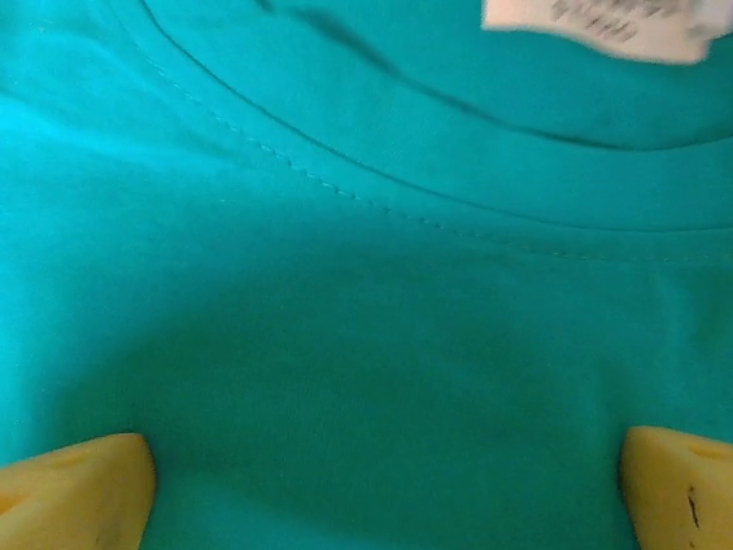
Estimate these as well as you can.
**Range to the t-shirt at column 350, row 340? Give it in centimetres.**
9.7

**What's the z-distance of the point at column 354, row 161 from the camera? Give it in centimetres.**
9.8

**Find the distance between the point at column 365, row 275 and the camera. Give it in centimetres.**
9.7

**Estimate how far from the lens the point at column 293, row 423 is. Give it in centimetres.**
9.6

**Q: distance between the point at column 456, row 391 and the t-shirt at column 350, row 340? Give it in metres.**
0.022

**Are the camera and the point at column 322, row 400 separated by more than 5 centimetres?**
Yes

